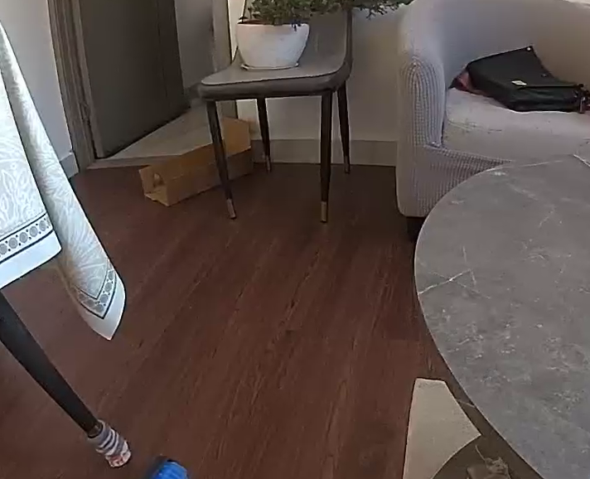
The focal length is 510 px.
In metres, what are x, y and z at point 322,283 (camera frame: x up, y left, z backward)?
(-0.106, -0.066, -1.217)

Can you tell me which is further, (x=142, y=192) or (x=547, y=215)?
(x=142, y=192)

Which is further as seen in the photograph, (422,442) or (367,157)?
(367,157)

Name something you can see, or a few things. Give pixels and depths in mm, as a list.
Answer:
- plant (290, 46): 1433 mm
- grey armchair (521, 103): 1180 mm

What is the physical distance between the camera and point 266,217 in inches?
61.65

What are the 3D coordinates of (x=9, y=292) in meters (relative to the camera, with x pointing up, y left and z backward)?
(-0.124, 0.882, -1.382)

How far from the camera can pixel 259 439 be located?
0.823 meters

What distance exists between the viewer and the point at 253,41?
4.645ft

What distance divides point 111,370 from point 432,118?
2.936 feet

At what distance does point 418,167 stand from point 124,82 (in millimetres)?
1832

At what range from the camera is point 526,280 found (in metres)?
0.275

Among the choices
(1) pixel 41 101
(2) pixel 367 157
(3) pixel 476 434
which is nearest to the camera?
(3) pixel 476 434

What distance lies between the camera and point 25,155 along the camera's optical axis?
20.90 inches

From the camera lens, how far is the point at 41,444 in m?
0.855

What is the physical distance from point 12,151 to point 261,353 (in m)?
0.667

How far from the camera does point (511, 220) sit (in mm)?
340

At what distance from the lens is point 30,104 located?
52.1 cm

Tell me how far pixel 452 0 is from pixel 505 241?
4.264ft
